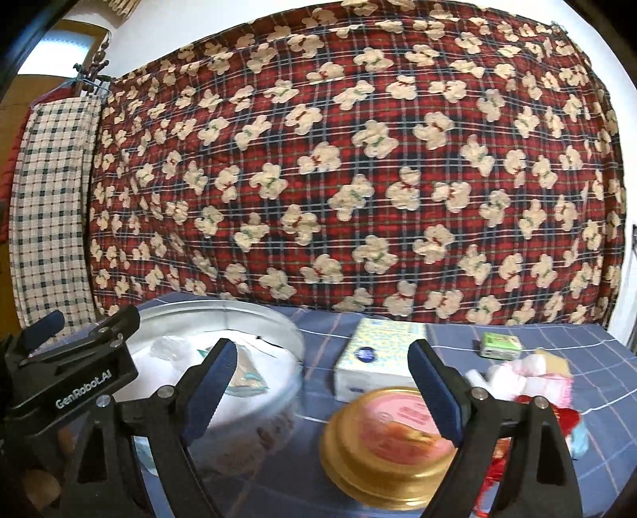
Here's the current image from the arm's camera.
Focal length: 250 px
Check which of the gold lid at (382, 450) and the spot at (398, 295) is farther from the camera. the spot at (398, 295)
